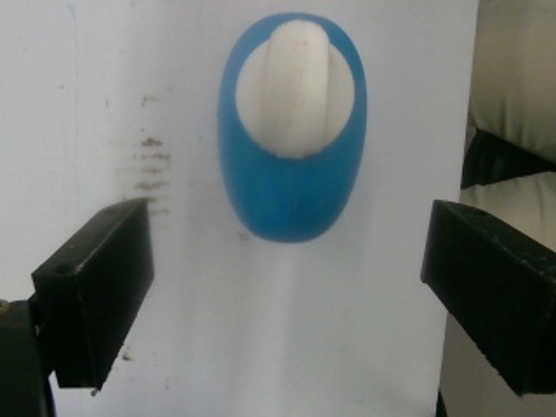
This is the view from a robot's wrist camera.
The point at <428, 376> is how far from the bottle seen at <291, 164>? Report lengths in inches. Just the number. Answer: 10.6
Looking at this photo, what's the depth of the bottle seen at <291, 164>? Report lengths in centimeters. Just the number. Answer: 11.7
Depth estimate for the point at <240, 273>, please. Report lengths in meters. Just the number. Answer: 0.301
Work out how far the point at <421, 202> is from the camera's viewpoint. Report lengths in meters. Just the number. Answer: 0.295
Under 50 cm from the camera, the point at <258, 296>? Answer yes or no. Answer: yes
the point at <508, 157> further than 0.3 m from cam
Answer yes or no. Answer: yes
